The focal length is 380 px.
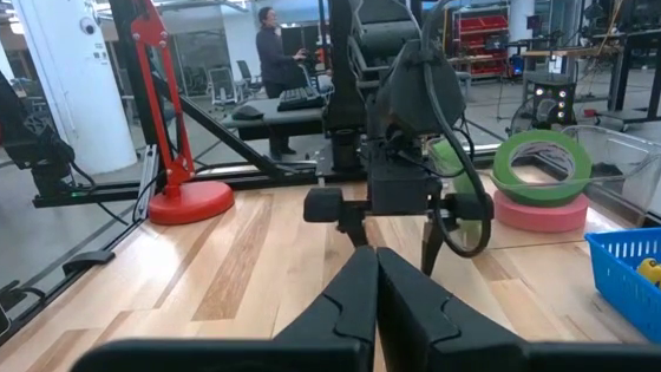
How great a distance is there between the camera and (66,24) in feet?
10.223

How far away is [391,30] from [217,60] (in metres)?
4.222

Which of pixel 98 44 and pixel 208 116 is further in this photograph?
pixel 98 44

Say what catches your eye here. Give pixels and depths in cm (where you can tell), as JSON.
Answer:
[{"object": "pink roll", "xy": [540, 210], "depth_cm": 48.4}, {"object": "tape", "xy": [540, 163]}]

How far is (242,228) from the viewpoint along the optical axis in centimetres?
59.6

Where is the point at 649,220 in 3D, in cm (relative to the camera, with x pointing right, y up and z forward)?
(39.4, -4.2, 45.6)

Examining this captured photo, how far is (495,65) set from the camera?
4345 mm

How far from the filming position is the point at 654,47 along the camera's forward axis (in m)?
3.607

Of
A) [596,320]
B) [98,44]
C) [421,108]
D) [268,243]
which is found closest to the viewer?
[421,108]

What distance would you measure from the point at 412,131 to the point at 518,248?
248mm

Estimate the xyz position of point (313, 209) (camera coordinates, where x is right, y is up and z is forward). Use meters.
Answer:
(-0.017, -0.024, 0.386)

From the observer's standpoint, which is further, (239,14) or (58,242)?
(239,14)

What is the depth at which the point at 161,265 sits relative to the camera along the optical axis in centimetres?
51.0

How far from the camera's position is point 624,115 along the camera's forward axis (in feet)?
13.034

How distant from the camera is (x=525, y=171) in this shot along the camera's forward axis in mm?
673

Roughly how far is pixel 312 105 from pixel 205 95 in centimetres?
332.0

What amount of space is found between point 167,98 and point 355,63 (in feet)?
1.297

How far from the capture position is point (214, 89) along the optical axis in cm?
418.1
